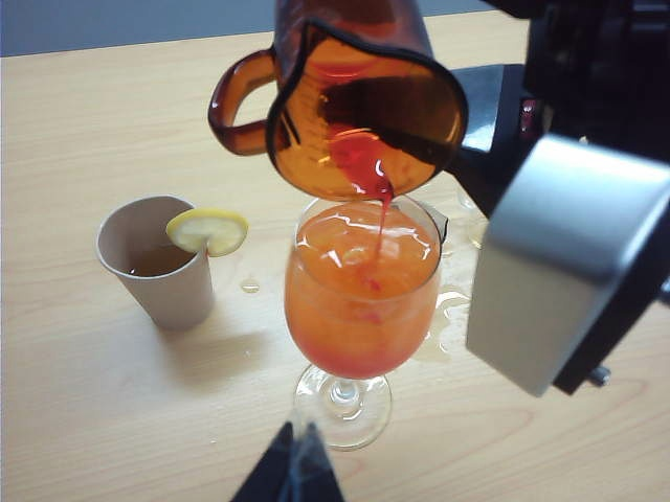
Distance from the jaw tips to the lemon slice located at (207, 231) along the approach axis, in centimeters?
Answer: 22.7 centimeters ahead.
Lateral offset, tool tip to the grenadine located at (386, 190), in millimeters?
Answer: Approximately 23 millimeters to the right.
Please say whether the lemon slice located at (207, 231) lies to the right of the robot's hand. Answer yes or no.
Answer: no
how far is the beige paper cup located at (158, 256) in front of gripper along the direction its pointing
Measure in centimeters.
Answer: 27.0 centimeters.
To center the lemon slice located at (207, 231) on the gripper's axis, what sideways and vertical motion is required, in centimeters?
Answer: To line the gripper up with the lemon slice located at (207, 231) in its own frame, it should move 8.6 centimeters to the left and 6.6 centimeters down.
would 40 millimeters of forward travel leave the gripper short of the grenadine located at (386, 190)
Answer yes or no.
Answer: yes
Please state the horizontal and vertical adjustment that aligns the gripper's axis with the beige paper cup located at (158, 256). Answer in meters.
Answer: It's 0.144 meters to the left and 0.111 meters down.
